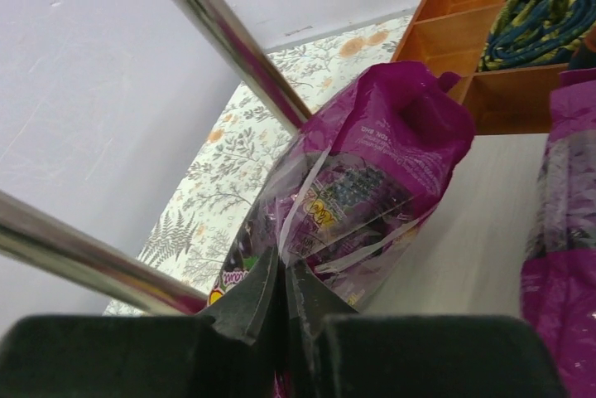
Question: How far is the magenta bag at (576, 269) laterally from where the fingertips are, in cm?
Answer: 10.0 centimeters right, more or less.

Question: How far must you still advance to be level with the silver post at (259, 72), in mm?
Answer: It's 137 millimeters.

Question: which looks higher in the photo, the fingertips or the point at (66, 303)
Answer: The fingertips are higher in the photo.

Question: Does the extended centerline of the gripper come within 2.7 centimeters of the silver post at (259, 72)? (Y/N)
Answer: Y

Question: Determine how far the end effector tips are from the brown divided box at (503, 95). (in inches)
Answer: approx 9.5 inches

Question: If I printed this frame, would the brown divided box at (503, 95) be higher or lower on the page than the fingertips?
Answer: The brown divided box at (503, 95) is higher in the frame.

